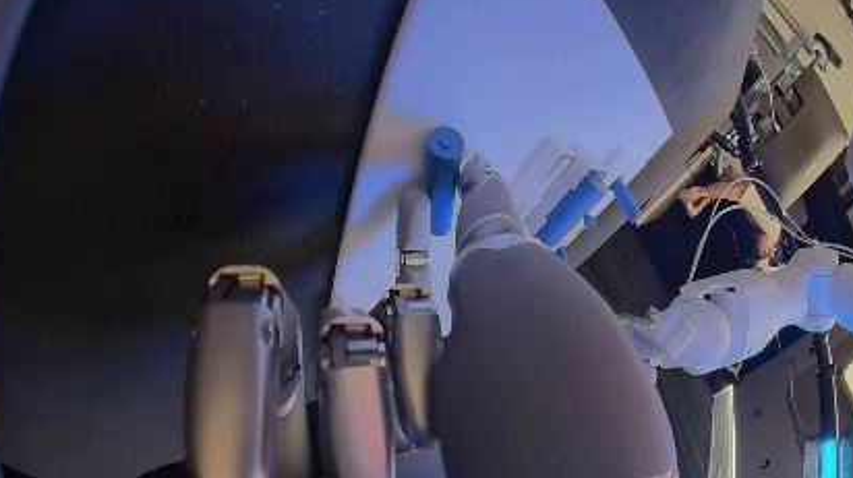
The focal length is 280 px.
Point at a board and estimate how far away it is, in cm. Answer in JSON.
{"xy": [533, 56], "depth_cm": 9.9}
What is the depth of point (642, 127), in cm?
21.5
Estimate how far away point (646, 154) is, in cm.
28.4
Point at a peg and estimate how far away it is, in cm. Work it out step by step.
Position in the image: (442, 181)
Endpoints: (439, 235), (446, 127)
Span in pixels = √((446 - 439)² + (235 - 127)²) = 108 px
True span ≈ 4.7 cm
Depth = focal length × true span / span in pixels = 280 × 4.7 / 108 = 12.2 cm
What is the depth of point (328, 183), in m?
0.10
